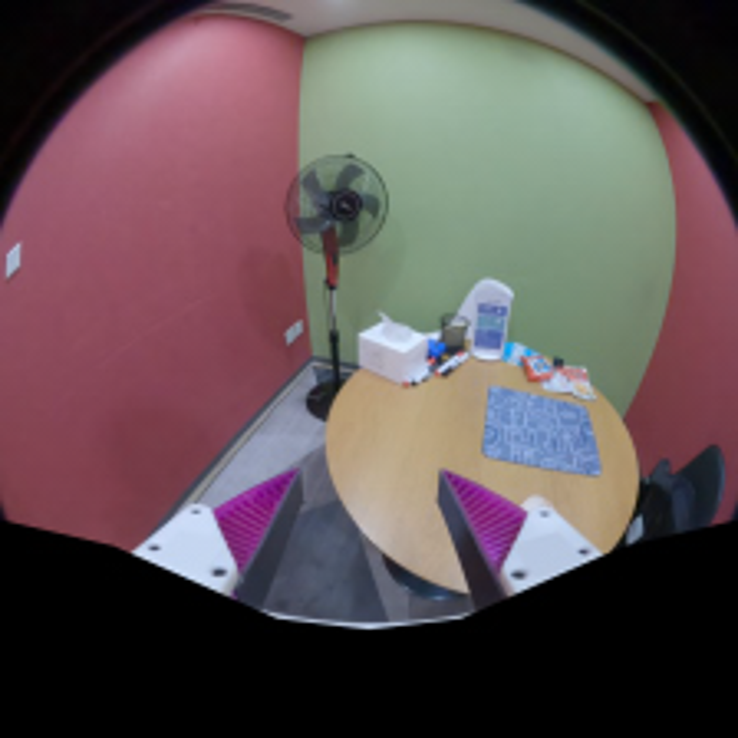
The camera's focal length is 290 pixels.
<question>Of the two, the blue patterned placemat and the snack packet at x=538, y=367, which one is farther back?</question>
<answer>the snack packet</answer>
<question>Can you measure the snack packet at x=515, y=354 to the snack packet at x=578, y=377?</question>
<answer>9.0 in</answer>
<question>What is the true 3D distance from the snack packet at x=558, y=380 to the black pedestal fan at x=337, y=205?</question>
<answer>38.9 in</answer>
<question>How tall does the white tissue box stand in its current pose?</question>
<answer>3.8 in</answer>
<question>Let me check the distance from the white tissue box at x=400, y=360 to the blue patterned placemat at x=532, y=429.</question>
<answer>14.0 in</answer>
